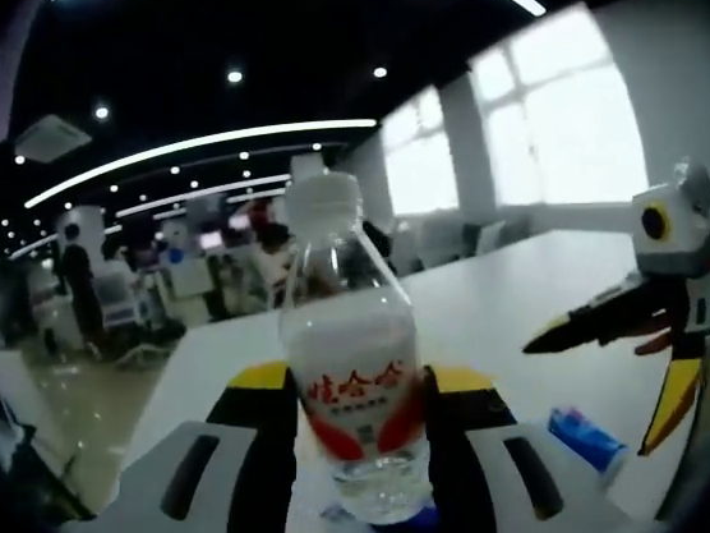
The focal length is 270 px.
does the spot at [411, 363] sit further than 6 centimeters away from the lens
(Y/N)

Y

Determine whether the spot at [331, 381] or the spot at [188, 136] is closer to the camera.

the spot at [331, 381]

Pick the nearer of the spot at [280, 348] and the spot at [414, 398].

the spot at [414, 398]

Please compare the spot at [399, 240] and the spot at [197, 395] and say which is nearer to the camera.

the spot at [197, 395]

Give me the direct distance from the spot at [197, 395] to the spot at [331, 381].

about 58.4 centimeters

